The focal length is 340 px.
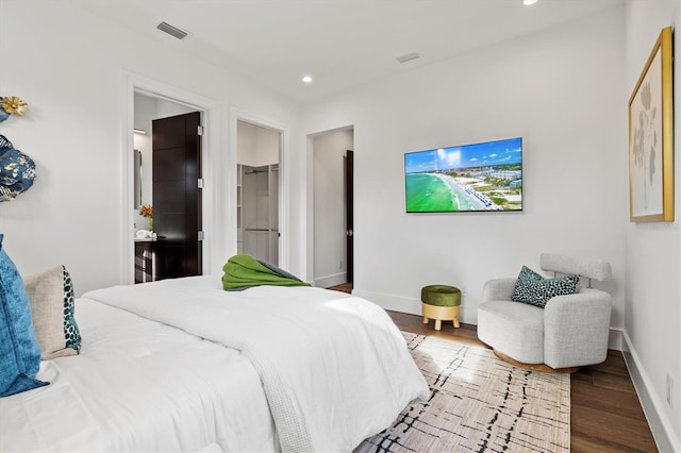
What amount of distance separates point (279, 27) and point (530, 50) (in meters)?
2.38

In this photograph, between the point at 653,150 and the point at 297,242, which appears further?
the point at 297,242

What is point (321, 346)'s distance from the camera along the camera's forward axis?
1.39m

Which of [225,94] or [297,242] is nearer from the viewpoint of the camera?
[225,94]

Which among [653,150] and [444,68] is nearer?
[653,150]

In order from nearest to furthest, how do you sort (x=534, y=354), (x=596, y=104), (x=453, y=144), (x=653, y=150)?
(x=653, y=150) → (x=534, y=354) → (x=596, y=104) → (x=453, y=144)

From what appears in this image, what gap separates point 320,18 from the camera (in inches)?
115

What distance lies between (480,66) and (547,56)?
60cm

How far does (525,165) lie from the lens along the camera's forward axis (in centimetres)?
327

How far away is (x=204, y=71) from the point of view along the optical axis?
145 inches

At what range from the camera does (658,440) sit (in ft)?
5.34

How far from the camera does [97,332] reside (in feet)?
4.74

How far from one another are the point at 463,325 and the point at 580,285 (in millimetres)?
1126

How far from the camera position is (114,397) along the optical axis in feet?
3.05

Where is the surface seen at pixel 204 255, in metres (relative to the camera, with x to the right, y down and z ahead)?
(-1.51, 0.33, 3.76)

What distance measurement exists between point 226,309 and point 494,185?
9.33 feet

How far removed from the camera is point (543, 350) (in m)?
2.40

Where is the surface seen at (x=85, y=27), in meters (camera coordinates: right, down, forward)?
(-2.11, -1.65, 2.80)

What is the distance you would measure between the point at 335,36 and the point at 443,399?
3.16 meters

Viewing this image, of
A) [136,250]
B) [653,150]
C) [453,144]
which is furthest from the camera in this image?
[136,250]

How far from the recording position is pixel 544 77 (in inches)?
125

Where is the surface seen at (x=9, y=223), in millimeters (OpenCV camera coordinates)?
(-2350, -19, 2398)

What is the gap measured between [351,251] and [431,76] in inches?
123
